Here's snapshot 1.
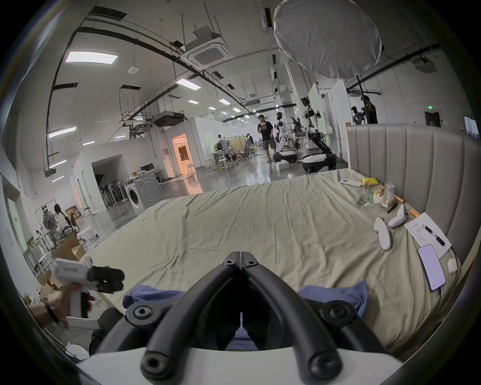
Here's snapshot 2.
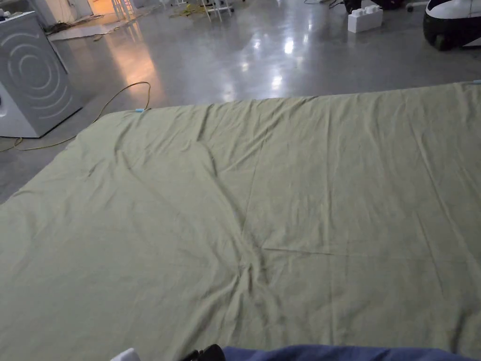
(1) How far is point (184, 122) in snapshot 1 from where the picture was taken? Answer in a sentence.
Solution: The camera is separated from point (184, 122) in snapshot 1 by 661 cm.
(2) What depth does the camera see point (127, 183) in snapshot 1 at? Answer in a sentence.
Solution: The distance between the lens and point (127, 183) in snapshot 1 is 235 cm.
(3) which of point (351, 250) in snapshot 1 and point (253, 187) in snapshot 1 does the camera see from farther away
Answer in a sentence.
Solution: Seen from the camera, of point (351, 250) in snapshot 1 and point (253, 187) in snapshot 1 the further one is point (253, 187) in snapshot 1.
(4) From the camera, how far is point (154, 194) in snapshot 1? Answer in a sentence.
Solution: Point (154, 194) in snapshot 1 sits 266 cm from the camera.
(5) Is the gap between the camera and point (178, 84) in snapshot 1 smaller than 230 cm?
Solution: no
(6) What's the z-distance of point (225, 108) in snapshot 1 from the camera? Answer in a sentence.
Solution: Seen from the camera, point (225, 108) in snapshot 1 lies at a depth of 692 cm.
